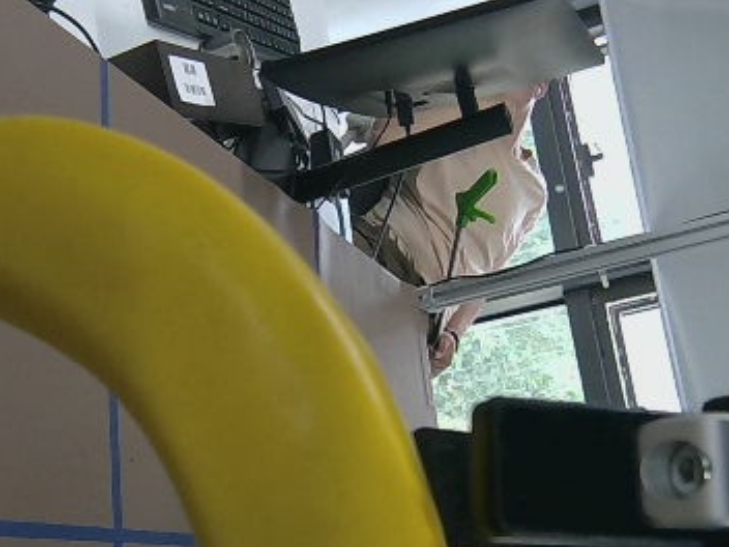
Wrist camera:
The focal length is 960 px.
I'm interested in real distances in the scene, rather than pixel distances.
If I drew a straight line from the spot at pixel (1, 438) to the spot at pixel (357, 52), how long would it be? 23.5 inches
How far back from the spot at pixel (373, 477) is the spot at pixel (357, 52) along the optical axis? 35.5 inches
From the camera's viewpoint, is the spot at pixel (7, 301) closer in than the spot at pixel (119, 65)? Yes
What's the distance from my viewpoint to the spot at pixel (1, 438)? 23.1 inches
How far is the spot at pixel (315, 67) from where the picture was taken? 41.4 inches
